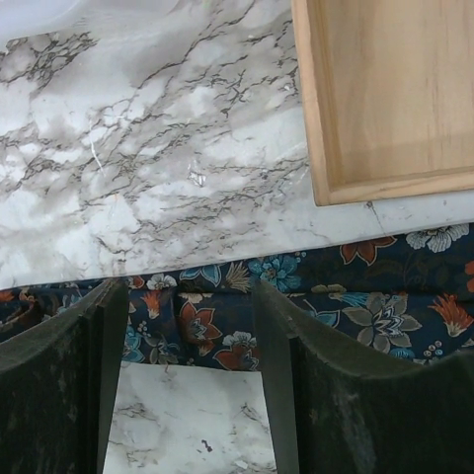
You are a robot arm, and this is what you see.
If I wanted my jaws lined up with the wooden tray at (409, 79), how far would I slide sideways, in millimeters? Format: JSON Positive means right.

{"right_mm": 101}

If the gripper moves 60 millimetres in the direction it points, is it still short of the wooden tray at (409, 79), or not? Format: JSON

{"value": true}

